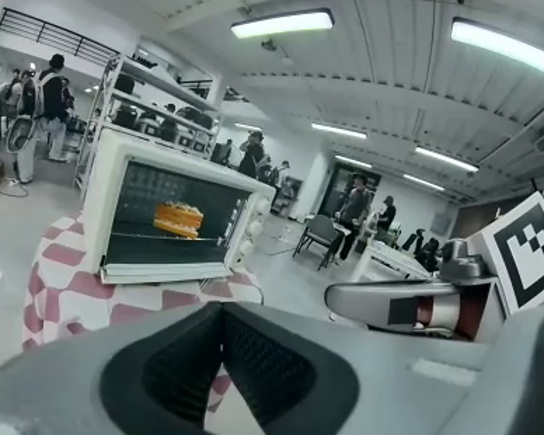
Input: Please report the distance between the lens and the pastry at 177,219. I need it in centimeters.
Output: Roughly 45.5 centimeters from the viewpoint.
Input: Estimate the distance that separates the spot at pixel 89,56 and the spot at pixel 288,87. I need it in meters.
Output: Close to 4.432 meters.
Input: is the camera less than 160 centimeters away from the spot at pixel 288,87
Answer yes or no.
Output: no
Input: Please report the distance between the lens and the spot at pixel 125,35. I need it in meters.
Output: Looks like 2.752 meters.
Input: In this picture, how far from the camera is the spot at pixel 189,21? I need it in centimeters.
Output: Somewhere near 195.2 centimeters.
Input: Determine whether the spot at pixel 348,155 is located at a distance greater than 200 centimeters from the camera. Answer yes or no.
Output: yes
